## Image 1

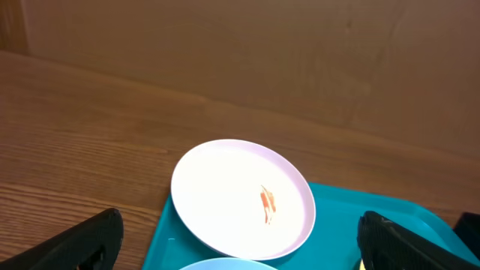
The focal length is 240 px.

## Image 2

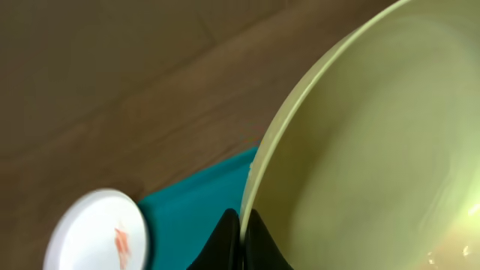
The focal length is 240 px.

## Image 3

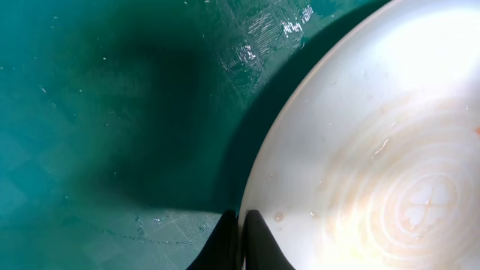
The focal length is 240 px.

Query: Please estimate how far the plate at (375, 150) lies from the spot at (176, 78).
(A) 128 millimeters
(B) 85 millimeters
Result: B
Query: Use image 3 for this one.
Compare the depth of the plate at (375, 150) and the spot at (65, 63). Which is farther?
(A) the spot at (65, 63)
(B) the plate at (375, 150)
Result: B
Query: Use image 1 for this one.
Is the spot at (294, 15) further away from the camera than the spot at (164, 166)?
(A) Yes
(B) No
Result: A
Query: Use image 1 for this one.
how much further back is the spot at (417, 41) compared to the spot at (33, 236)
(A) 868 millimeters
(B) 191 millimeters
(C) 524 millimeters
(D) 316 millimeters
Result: D
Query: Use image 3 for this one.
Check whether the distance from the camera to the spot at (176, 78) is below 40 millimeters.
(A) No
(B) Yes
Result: A
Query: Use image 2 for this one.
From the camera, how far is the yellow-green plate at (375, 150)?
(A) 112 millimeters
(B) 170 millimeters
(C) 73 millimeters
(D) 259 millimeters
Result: A
